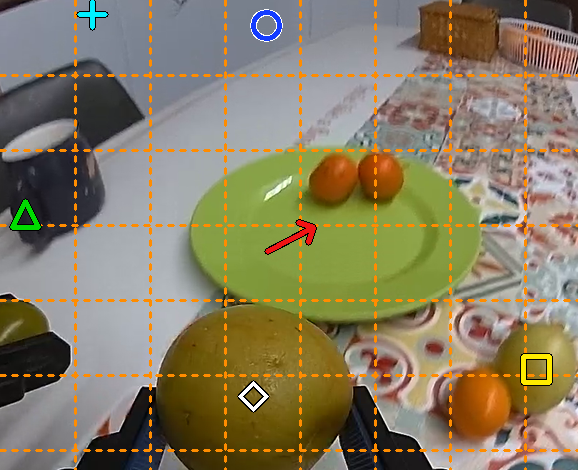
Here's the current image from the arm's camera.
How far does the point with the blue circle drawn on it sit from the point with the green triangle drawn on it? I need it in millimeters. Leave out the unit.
1575
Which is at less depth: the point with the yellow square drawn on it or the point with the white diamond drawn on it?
point with the white diamond drawn on it
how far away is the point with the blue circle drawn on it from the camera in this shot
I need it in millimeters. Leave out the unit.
1651
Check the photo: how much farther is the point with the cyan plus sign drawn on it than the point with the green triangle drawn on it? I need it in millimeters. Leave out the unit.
642
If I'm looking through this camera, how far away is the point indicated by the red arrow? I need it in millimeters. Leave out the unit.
347
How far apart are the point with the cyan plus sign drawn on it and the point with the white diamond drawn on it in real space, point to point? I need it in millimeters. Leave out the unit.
1182
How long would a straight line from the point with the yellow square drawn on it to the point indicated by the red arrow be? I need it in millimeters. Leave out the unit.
203
